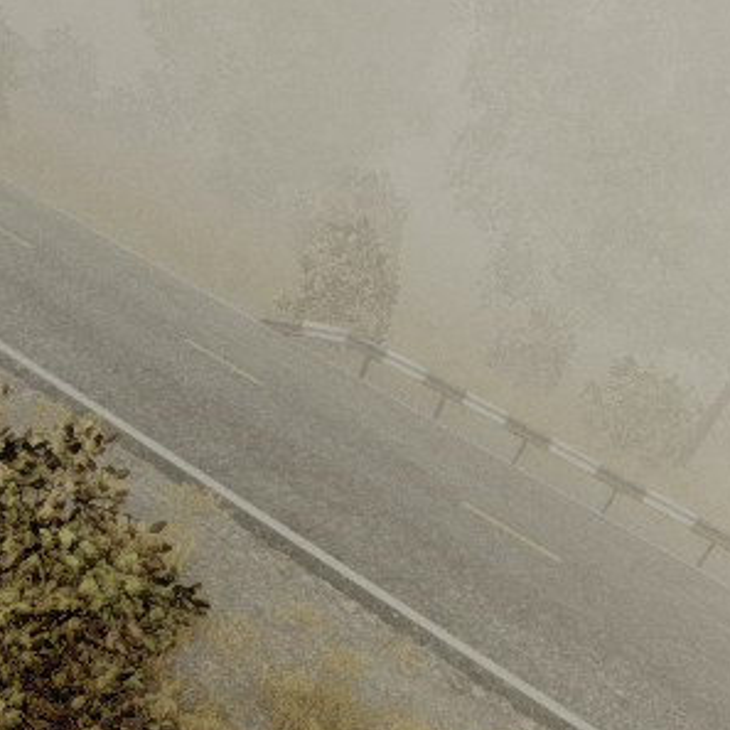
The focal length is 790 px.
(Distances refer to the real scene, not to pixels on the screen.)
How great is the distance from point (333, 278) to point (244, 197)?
14419mm

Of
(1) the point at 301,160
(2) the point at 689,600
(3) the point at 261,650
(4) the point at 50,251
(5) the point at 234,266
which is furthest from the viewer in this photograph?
(1) the point at 301,160

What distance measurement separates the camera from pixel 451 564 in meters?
10.2

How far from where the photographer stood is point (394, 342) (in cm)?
2175

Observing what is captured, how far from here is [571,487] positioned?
1630 centimetres

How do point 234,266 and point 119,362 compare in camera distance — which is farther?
point 234,266

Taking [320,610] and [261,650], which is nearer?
[261,650]

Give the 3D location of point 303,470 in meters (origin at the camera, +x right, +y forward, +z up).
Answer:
(-0.88, 11.18, -1.57)

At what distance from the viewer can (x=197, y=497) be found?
31.7ft

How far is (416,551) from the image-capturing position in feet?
33.3

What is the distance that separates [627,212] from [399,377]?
952 centimetres

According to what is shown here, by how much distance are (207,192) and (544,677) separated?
2849cm

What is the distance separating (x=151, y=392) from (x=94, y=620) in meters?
7.19

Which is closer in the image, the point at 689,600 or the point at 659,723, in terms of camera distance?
the point at 659,723

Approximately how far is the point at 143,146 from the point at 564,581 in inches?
1239

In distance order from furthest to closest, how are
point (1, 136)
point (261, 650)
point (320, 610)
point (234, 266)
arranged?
point (1, 136) > point (234, 266) > point (320, 610) > point (261, 650)

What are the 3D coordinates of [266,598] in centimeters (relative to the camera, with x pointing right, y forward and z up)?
(-107, 822, -256)

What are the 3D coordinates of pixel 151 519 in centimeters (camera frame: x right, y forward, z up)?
(-247, 884, -181)

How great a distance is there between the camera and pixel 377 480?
1182cm

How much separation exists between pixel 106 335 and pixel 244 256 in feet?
30.8

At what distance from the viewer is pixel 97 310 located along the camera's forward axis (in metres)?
14.1
